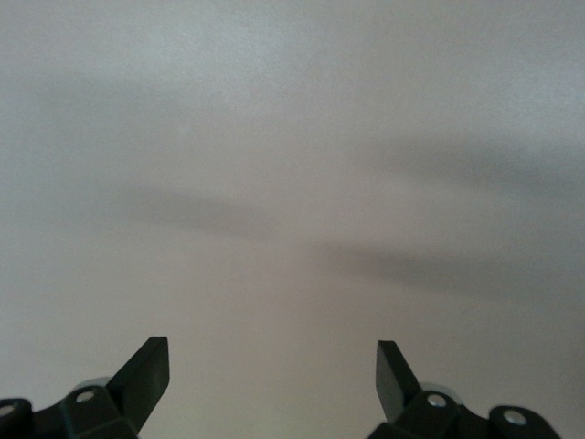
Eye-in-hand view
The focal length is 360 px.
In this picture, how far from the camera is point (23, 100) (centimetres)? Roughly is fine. About 33 centimetres
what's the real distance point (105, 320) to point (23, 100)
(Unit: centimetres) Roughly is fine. About 24 centimetres
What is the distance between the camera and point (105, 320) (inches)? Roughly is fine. About 16 inches
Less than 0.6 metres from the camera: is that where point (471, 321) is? Yes
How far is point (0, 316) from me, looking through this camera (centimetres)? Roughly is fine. About 43 centimetres
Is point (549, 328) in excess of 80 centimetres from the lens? No
